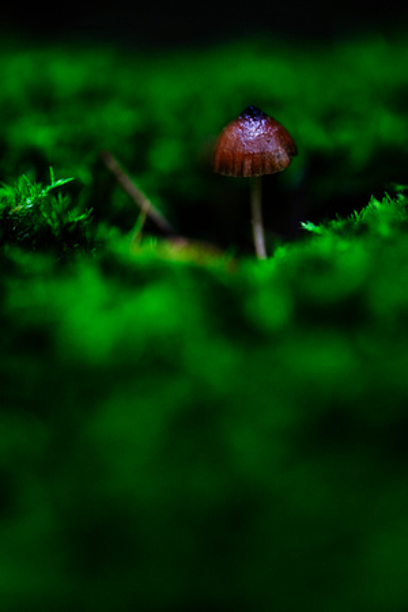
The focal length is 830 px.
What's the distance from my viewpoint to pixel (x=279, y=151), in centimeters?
16.7 cm.

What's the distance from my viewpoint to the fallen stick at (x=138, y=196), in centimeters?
18.8 cm.

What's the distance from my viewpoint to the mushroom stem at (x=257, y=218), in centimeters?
18.0 cm.

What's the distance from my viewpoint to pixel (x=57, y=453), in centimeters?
12.0 cm.

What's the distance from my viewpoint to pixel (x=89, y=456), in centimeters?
11.9 cm.

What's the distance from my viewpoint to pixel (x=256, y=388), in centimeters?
12.1 cm.

